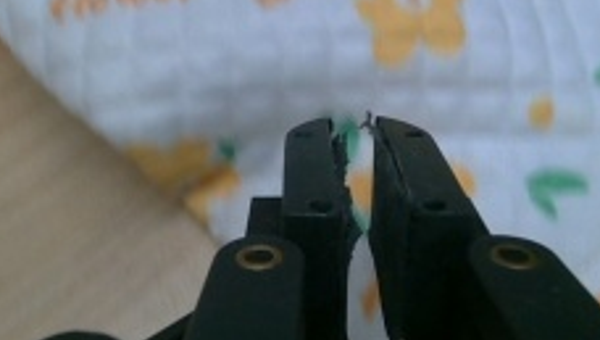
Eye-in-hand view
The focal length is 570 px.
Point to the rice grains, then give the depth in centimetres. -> The camera can't see the rice grains from here.
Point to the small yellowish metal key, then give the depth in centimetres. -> I can't find the small yellowish metal key in this picture.
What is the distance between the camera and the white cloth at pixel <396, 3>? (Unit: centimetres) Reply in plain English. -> 14.1 cm or so.
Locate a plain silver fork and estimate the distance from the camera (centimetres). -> No plain silver fork in view, so I can't say.
